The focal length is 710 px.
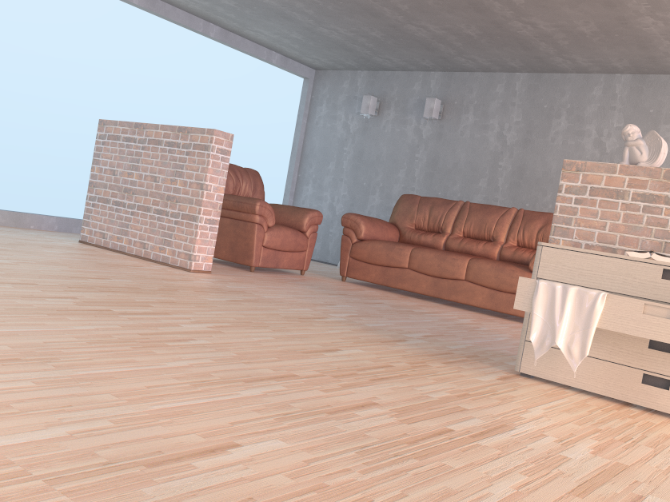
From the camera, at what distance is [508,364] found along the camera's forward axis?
11.5 feet

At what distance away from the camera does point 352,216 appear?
6.69m

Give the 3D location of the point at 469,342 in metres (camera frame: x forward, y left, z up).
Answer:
(4.03, -0.76, -0.52)

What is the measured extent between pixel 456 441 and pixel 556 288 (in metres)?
1.15

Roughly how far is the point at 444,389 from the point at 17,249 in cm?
328

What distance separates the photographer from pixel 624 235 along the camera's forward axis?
3.42 metres

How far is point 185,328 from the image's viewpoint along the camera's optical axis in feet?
9.68

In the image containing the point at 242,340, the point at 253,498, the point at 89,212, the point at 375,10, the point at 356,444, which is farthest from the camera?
the point at 375,10

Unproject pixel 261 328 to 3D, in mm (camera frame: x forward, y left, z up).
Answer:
(3258, 340, -358)

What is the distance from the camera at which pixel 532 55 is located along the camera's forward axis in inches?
272

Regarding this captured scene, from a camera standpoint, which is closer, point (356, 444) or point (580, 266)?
point (356, 444)

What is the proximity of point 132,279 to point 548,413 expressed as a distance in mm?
2607

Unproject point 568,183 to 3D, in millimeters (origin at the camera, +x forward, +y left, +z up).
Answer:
(3592, -1181, 341)

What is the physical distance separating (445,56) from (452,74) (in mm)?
660

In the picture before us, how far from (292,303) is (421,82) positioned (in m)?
4.77

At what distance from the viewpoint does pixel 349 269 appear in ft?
21.9

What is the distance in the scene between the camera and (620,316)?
2769 millimetres

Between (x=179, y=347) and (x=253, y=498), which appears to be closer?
(x=253, y=498)

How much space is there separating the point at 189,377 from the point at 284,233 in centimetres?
411

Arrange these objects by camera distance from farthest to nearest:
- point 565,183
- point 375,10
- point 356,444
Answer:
point 375,10
point 565,183
point 356,444

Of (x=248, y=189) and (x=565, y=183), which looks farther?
(x=248, y=189)

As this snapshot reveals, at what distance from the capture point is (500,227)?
6562mm

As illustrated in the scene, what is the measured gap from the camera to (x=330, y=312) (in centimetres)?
426
